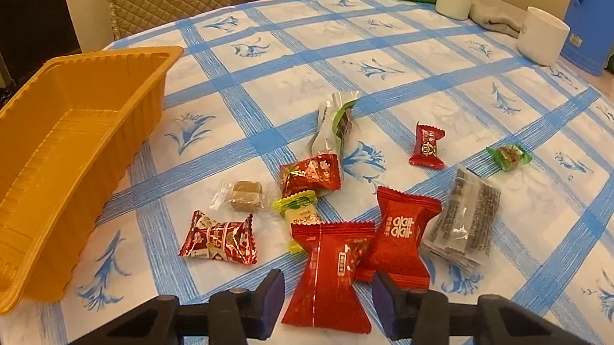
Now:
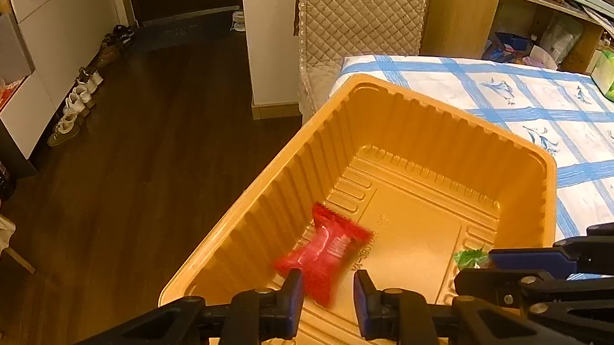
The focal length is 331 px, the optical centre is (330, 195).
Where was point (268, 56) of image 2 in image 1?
hidden
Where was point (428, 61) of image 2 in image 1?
[161, 27]
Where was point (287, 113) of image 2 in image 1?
hidden
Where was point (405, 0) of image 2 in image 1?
out of view
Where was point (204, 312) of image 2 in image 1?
on the gripper
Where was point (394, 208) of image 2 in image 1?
[69, 147]
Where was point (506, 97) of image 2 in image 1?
[226, 28]
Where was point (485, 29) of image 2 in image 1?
out of view
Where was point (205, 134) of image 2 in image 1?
hidden
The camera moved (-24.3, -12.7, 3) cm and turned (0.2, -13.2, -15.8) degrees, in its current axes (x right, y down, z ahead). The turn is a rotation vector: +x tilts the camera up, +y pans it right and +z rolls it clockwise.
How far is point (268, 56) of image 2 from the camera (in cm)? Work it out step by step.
Same point in image 1: hidden, so can't triangulate
Estimated depth ≈ 125.5 cm
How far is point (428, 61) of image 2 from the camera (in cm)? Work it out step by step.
Same point in image 1: (161, 27)
Lens distortion: too large to triangulate
Estimated depth ≈ 47.1 cm
